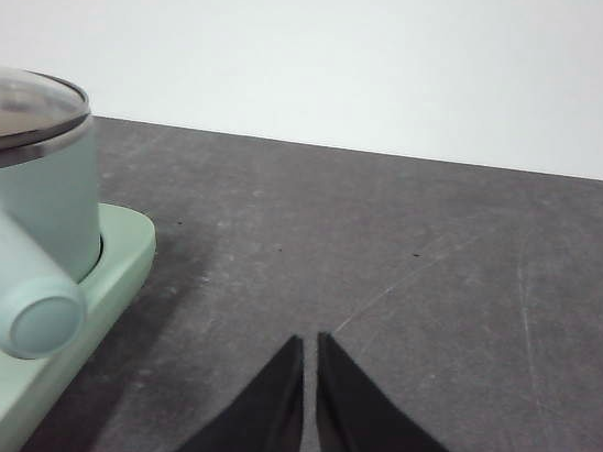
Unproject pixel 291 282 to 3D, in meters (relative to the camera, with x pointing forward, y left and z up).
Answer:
(0.406, 0.009, -0.046)

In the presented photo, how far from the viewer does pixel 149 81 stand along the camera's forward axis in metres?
0.727

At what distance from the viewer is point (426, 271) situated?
1.453ft

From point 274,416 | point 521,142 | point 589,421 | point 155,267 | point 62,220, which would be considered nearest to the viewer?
point 274,416

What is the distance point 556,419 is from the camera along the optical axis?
0.978 ft

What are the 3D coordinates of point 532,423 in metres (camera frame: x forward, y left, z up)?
(0.294, -0.137, -0.118)

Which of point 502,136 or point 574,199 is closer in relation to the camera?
point 574,199

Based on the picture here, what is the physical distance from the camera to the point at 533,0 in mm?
616

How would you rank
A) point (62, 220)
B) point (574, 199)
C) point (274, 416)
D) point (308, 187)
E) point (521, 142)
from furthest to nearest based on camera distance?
point (521, 142), point (574, 199), point (308, 187), point (62, 220), point (274, 416)

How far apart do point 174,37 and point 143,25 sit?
0.044 meters

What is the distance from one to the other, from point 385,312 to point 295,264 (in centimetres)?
9.3

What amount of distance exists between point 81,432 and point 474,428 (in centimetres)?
21.8

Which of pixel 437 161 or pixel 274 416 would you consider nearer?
pixel 274 416

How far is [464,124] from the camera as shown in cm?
69.5

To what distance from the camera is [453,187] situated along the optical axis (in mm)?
635

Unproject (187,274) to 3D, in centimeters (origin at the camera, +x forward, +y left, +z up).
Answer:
(40.2, 9.2, -3.9)

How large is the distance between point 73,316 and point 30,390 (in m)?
0.067

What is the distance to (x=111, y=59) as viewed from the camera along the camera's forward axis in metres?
0.719

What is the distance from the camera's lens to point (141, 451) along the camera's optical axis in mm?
255

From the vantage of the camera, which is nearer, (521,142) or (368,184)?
(368,184)

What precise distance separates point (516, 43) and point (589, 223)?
249mm

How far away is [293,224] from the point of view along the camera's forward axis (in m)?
0.499

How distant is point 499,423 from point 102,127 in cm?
63.6
